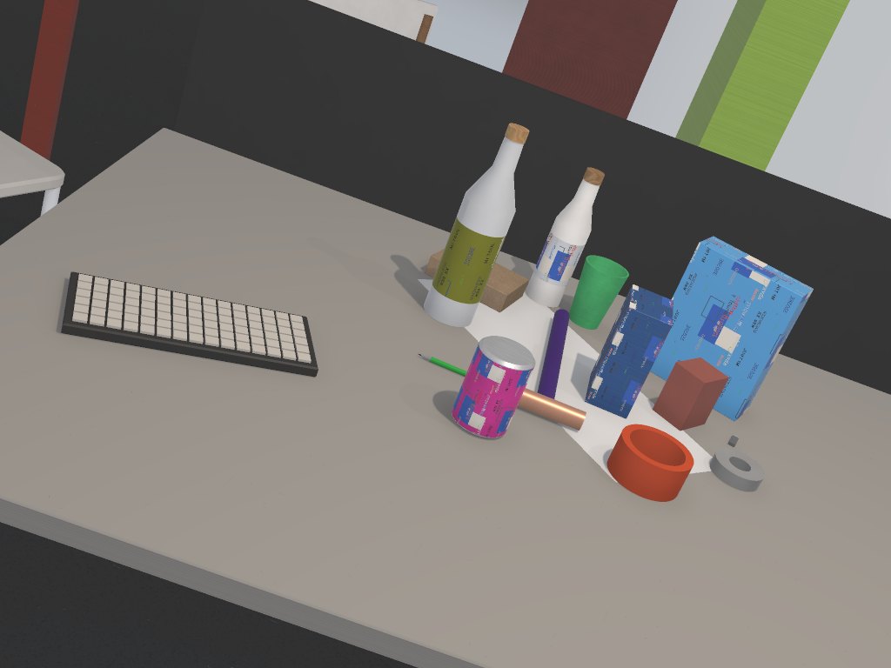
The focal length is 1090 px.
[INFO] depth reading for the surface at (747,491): 1.5m.
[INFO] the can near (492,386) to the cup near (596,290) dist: 0.5m.
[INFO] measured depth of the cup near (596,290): 1.7m.
